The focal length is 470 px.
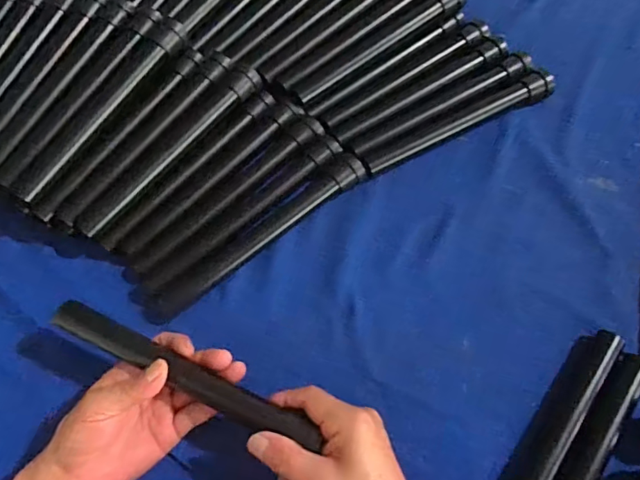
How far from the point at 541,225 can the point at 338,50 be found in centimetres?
30.6

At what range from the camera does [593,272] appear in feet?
1.49

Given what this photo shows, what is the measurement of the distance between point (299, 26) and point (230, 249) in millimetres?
292

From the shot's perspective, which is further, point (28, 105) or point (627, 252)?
point (28, 105)

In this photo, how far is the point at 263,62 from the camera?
0.56 m

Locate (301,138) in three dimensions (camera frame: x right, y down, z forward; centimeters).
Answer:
(-2.0, -11.3, 52.9)

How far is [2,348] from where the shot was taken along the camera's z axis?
1.530 feet

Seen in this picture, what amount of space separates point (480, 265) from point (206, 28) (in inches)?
16.73

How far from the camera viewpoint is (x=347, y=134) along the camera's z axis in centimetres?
53.0

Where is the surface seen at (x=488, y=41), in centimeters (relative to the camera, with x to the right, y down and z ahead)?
(20.5, -24.1, 56.3)

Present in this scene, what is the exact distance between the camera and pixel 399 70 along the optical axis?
56.4 cm

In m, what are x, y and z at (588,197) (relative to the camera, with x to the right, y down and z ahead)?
(0.288, -0.046, 0.491)

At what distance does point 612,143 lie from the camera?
1.674 ft

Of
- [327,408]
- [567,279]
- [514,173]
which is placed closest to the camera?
[327,408]

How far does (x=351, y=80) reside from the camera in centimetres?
54.9

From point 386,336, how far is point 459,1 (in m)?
0.41

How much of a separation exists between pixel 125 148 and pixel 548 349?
466 millimetres

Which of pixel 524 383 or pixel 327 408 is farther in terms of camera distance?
pixel 524 383

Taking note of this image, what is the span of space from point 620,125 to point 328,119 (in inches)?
13.18

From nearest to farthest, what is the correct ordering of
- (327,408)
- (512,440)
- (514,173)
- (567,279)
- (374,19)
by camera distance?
1. (327,408)
2. (512,440)
3. (567,279)
4. (514,173)
5. (374,19)

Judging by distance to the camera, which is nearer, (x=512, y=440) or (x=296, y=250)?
(x=512, y=440)

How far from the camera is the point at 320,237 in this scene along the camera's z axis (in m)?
0.49

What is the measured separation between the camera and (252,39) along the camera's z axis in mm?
573
